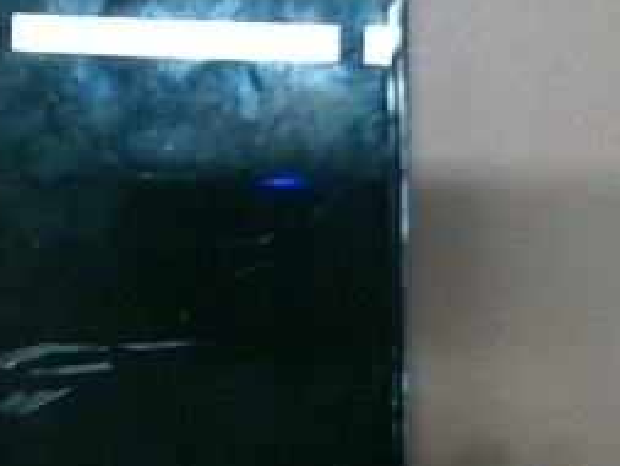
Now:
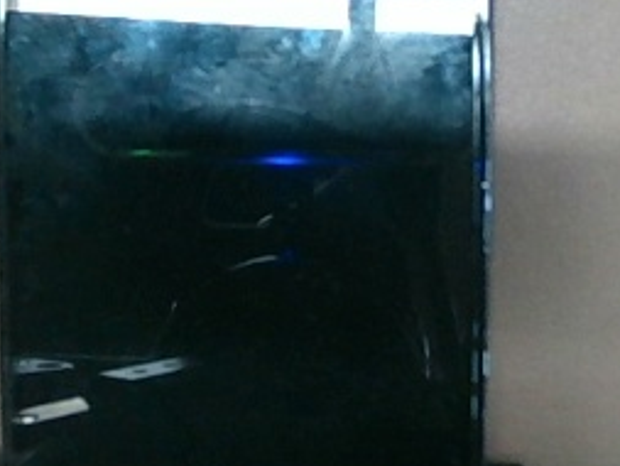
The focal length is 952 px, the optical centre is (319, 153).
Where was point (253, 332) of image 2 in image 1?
[223, 339]
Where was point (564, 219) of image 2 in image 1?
[500, 237]
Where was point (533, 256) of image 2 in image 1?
[472, 270]
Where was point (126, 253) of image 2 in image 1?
[110, 271]
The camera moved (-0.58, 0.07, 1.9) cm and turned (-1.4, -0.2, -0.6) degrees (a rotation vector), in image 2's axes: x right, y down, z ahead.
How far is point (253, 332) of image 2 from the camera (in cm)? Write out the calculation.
In image 1: (223, 339)
Lens distortion: small
Corrected for the turn = (223, 339) rotated by (1.4, 0.2, 0.6) degrees = (225, 314)
Shift in x = 225 − 253 = -28 px
Pixels from centre = 225 − 319 = -94 px
Depth = (focal length × move right − pixels from centre × move ahead) ÷ shift = (952 × (-0.58) − (-94) × 1.9) ÷ (-28) = (-552.16 − (-178.6)) ÷ (-28) = -373.56 ÷ (-28) = 13.3 cm
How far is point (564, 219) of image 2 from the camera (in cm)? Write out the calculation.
In image 1: (500, 237)
Lens distortion: small
Corrected for the turn = (500, 237) rotated by (1.4, 0.2, 0.6) degrees = (502, 216)
Shift in x = 502 − 564 = -62 px
Pixels from centre = 502 − 319 = 183 px
Depth = (focal length × move right − pixels from centre × move ahead) ÷ shift = (952 × (-0.58) − 183 × 1.9) ÷ (-62) = (-552.16 − 347.7) ÷ (-62) = -899.86 ÷ (-62) = 14.5 cm
